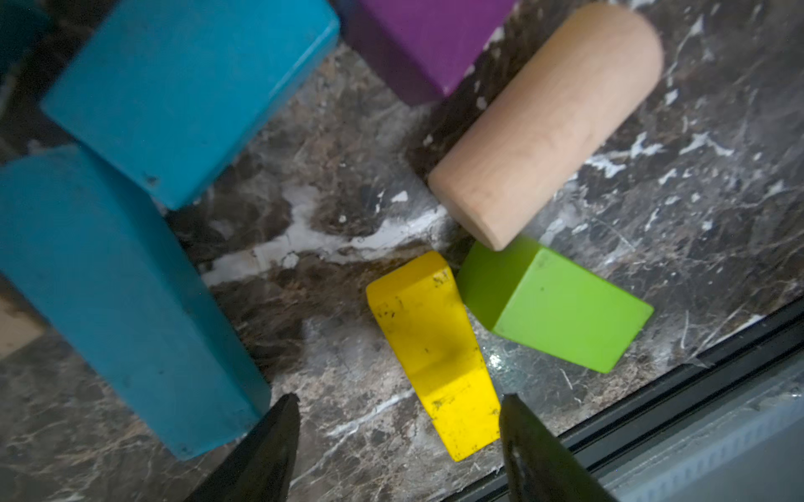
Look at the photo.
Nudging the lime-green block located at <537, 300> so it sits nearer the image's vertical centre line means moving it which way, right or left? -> left
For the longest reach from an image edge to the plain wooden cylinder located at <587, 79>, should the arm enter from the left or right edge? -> left
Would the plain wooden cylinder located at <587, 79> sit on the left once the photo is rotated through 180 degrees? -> yes
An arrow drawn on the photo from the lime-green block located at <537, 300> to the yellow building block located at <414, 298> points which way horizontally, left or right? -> left
